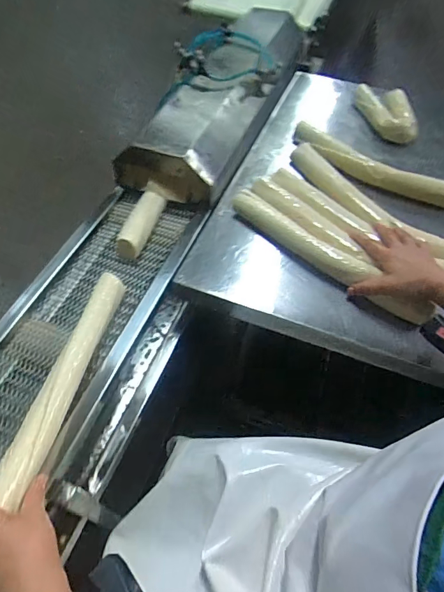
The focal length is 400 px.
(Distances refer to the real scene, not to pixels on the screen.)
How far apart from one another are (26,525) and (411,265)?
2.015 feet

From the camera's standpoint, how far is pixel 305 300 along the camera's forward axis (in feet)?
2.45

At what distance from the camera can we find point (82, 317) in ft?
3.53

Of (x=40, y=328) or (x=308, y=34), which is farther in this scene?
(x=308, y=34)

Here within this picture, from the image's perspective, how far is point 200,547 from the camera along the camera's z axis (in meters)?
0.61

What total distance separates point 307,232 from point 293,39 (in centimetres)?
83.7

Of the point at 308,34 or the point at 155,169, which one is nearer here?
the point at 155,169

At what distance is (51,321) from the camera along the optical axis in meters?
1.02

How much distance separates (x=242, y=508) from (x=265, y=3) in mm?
2254

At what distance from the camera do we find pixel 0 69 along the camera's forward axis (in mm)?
1328

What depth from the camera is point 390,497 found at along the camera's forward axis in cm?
24.9

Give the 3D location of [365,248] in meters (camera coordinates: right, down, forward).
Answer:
(0.241, -0.080, 0.672)

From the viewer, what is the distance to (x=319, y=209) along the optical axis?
2.429 feet

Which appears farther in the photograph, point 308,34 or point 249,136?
point 308,34

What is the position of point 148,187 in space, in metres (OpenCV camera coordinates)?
(-0.139, -0.207, 0.762)

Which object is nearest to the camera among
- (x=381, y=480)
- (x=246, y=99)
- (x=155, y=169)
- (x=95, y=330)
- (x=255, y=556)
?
(x=381, y=480)

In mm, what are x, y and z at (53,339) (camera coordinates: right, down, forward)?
(-443, 113, 1049)

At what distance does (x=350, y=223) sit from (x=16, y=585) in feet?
2.22

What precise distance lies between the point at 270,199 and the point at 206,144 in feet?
0.57

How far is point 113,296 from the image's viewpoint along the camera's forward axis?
41.92 inches

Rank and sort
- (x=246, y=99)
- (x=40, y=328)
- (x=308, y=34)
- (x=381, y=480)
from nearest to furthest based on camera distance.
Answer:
(x=381, y=480) → (x=246, y=99) → (x=40, y=328) → (x=308, y=34)

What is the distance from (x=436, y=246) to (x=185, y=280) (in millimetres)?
680

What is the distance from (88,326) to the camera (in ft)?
3.62
